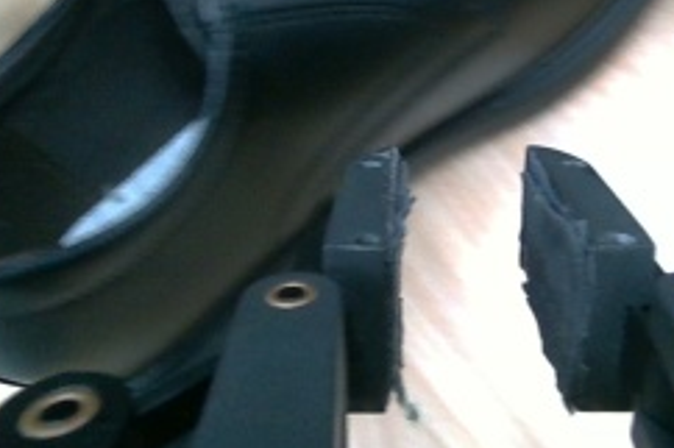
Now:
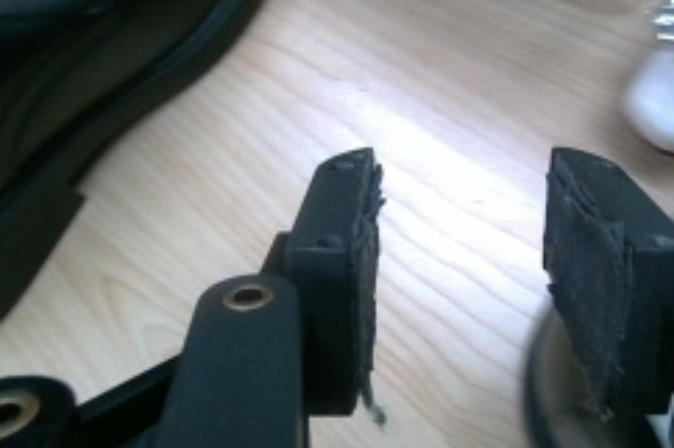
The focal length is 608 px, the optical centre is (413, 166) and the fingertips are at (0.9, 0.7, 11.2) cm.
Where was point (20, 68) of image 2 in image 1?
[361, 85]
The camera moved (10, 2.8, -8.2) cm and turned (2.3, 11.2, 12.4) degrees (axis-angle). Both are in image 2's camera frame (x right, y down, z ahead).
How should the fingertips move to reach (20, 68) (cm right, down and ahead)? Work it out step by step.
Match in image 1: (361, 85)
Lens distortion: small
Corrected for the turn = (361, 85) rotated by (-2.3, -11.2, -12.4) degrees = (225, 134)
Parallax in x = 225 - 20 = 205 px
Pixels from centre = 225 - 413 = -188 px
Depth = (focal length * move right - pixels from centre * move ahead) / parallax = (608 * 10 - (-188) * (-8.2)) / 205 = (6080 - 1541.6) / 205 = 4538.4 / 205 = 22.1 cm
Right of the camera = (x - centre x) * depth / focal length = (20 - 413) * 22.1 / 608 = -14.3 cm
Down from the camera = (y - centre y) * depth / focal length = (68 - 166) * 22.1 / 608 = -3.6 cm
From the fingertips = (right, down, depth) - fingertips = (-14.3, -3.6, 22.1) - (0.9, 0.7, 11.2) = (-15.2, -4.3, 10.9) cm
Is that point where the fingertips would close? no
